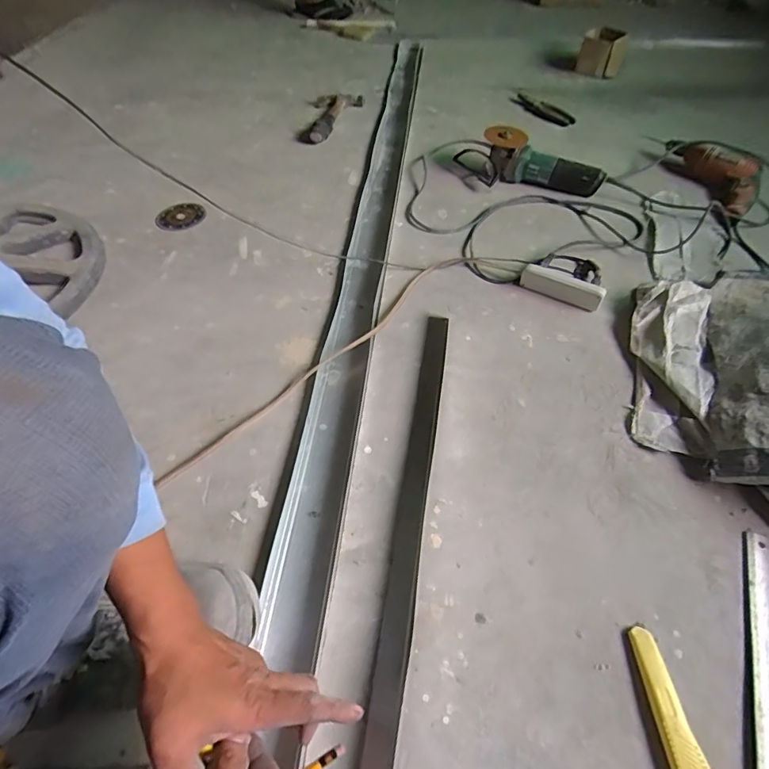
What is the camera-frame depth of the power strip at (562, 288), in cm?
85.2
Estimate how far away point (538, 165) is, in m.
1.081
